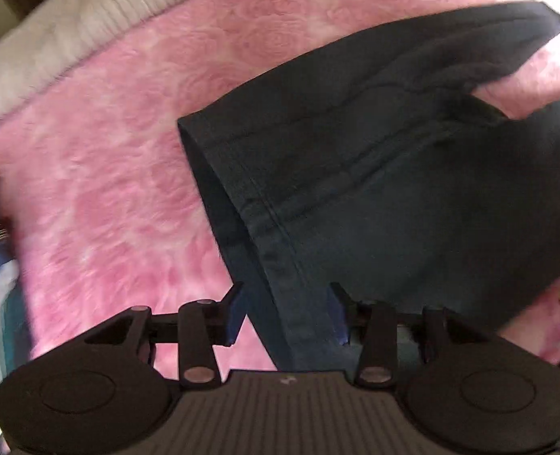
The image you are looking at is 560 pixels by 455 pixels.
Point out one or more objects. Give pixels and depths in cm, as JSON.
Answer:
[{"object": "dark trousers", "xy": [414, 183], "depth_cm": 25.1}, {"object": "pink blanket", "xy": [112, 199], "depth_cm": 32.9}]

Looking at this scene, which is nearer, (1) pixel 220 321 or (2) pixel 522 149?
(1) pixel 220 321

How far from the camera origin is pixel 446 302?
214mm

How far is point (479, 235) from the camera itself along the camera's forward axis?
0.22 metres

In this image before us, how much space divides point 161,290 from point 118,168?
0.18 meters

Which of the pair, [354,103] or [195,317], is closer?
[195,317]

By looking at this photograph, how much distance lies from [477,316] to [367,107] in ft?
0.77

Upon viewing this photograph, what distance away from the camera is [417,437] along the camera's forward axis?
4.1cm

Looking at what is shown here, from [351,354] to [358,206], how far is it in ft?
0.41

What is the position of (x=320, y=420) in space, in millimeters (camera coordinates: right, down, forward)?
(7, 37, 49)

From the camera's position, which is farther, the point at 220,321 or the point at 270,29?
the point at 270,29

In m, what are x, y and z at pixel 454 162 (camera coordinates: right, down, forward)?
(0.167, -0.062, 0.250)

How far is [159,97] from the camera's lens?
38.4 centimetres

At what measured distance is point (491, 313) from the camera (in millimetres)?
203

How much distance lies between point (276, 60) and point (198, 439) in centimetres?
42.2

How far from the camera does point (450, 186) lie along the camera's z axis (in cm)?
24.4

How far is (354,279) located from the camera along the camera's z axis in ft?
0.77

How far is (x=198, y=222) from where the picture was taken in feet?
0.97
